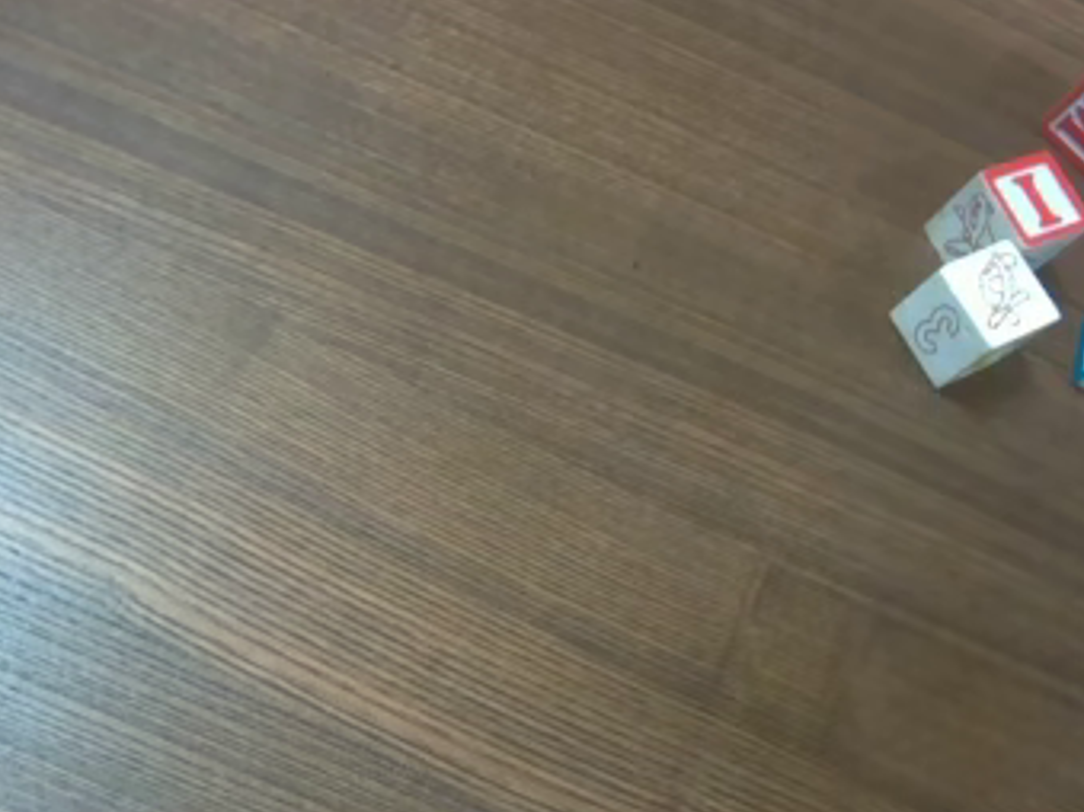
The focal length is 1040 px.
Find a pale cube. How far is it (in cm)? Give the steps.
Position in the image: (973, 314)
Opposite edges: (943, 266), (1002, 358)
Size in the image = sqrt((1002 - 943)^2 + (358 - 266)^2) = 109 px
Physical size ≈ 3.3 cm
Distance = focal length * physical size / size in the image = 1040 * 3.3 / 109 = 31.5 cm
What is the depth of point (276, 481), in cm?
29.1
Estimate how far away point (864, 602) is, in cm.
31.0
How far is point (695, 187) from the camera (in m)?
0.34
